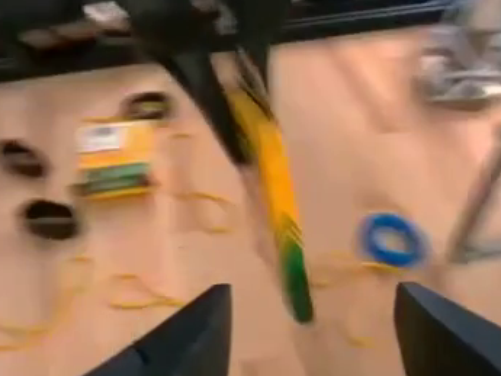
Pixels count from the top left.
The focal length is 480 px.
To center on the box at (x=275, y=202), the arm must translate left.
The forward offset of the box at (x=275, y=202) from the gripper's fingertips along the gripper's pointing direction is 9.5 centimetres.
